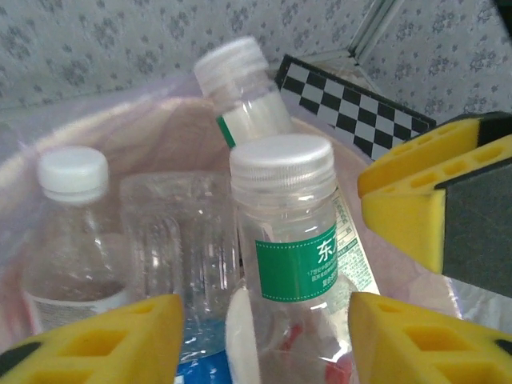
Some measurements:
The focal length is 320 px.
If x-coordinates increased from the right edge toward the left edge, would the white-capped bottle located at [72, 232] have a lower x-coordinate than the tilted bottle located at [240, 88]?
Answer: no
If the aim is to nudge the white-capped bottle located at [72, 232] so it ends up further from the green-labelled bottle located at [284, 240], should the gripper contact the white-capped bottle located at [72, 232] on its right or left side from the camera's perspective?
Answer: right
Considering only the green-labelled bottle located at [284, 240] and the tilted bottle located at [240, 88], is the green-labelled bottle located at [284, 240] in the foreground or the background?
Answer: the foreground
